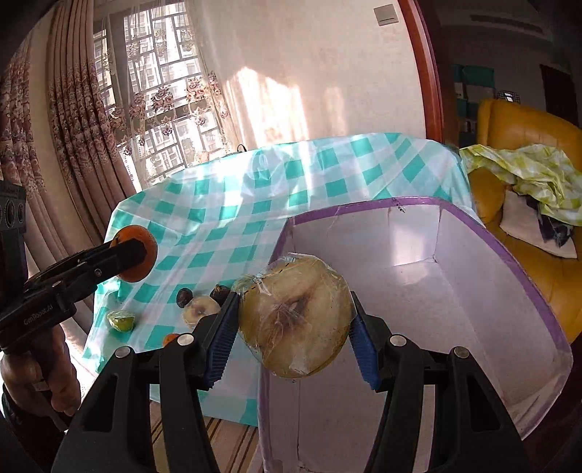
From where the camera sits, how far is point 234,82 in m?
1.023

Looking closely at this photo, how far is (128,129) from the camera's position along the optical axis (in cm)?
91.9

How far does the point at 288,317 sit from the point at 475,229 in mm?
286

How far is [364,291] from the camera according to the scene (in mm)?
320

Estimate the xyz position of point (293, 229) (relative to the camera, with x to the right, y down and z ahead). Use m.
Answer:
(0.002, -0.017, 0.321)

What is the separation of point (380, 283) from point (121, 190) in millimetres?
1208

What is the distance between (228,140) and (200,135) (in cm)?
20.2

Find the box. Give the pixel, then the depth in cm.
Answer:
(364, 213), 32.7 cm

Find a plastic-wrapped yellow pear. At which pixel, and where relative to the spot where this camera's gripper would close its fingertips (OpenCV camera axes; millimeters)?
[297,315], offset (1, -2, -29)

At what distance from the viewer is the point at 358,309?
100 millimetres

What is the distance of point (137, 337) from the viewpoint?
0.325 metres

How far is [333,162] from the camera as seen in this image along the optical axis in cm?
63.8

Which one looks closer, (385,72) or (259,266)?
(259,266)

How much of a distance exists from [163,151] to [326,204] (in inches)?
48.18

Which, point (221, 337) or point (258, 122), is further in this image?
point (258, 122)

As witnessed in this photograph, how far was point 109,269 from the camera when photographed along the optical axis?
0.345ft

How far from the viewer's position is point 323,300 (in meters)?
0.101

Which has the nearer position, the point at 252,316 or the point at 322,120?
the point at 252,316

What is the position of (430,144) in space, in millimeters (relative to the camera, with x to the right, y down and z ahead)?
(290, -204, 374)

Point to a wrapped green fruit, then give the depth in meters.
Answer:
(121, 320), 0.312 meters
